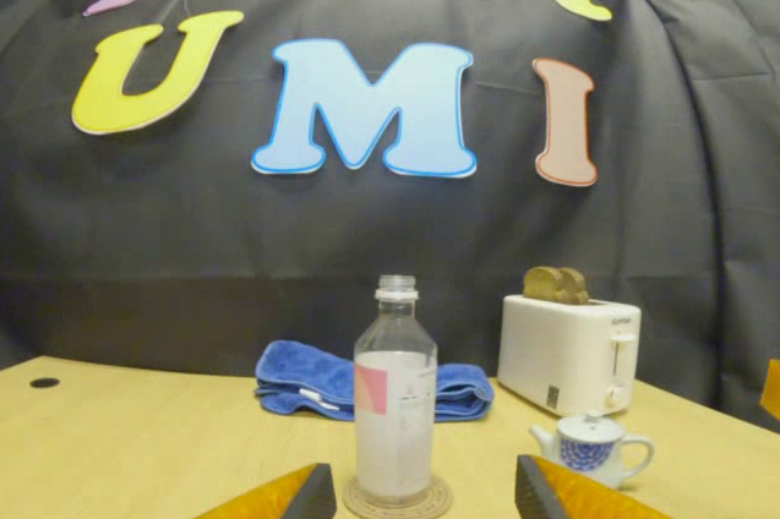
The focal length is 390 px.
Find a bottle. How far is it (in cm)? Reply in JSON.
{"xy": [396, 349], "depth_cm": 26.6}
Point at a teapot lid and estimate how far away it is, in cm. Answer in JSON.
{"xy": [592, 429], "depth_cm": 29.5}
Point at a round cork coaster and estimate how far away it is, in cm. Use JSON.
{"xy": [429, 506], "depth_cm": 29.0}
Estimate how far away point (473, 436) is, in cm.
45.0
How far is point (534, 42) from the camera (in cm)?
63.5
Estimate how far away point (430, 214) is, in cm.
63.3
